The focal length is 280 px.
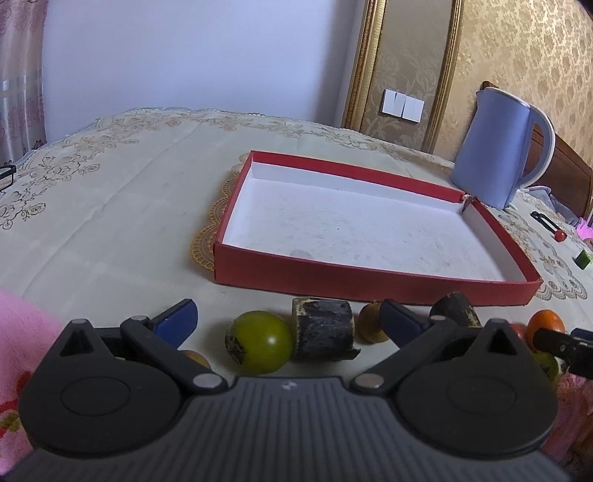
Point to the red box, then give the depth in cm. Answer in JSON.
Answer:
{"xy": [297, 274], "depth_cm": 17.4}

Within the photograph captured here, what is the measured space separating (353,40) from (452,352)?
3.298ft

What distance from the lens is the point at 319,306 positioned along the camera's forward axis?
0.140 meters

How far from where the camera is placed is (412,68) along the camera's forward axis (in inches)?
31.37

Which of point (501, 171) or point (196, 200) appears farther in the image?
point (501, 171)

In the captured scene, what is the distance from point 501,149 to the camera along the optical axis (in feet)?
1.299

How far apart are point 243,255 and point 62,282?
0.142 meters

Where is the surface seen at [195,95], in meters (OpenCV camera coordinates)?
(-0.329, -0.490, 0.848)

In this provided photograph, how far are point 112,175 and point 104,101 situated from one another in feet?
2.617

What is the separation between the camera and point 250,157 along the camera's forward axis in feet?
1.016

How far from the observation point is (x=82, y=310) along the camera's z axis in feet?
0.458

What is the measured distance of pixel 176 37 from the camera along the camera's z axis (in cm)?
71.9

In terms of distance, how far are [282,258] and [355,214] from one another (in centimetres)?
15.5

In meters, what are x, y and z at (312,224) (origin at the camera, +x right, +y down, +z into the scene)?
(0.023, -0.009, 0.265)

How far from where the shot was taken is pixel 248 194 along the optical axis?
0.959 ft

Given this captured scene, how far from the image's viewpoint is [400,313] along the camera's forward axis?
113mm

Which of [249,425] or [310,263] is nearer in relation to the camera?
[249,425]

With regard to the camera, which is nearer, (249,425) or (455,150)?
(249,425)
